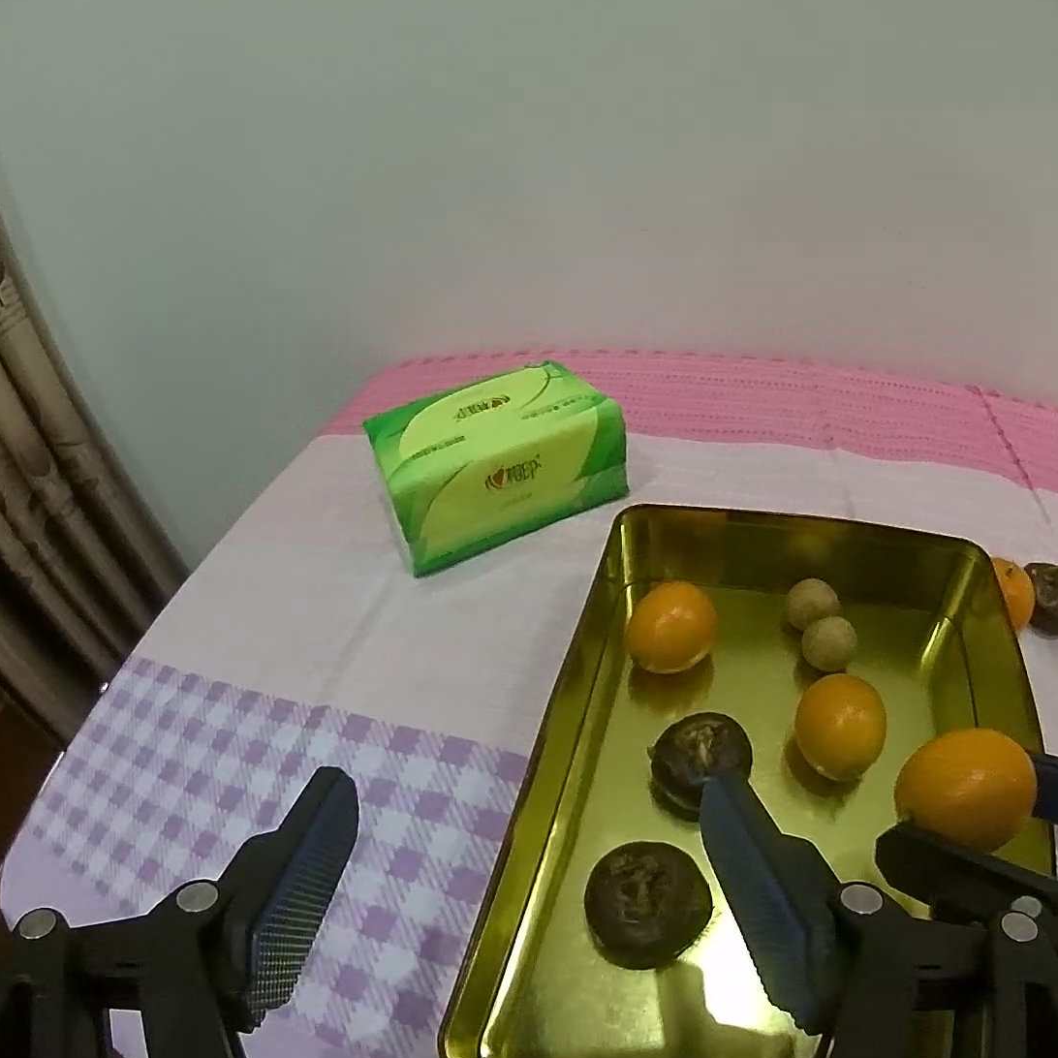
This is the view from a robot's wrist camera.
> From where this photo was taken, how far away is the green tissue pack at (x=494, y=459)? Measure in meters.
Depth: 0.295 m.
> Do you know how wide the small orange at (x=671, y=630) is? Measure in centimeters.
Something like 3.8 cm.
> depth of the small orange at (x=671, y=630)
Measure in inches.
The small orange at (x=671, y=630) sits about 9.2 in away.
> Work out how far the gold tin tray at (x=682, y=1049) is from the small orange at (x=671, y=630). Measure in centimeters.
Around 15.8 cm.
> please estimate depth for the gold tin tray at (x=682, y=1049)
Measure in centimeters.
Close to 15.1 cm.
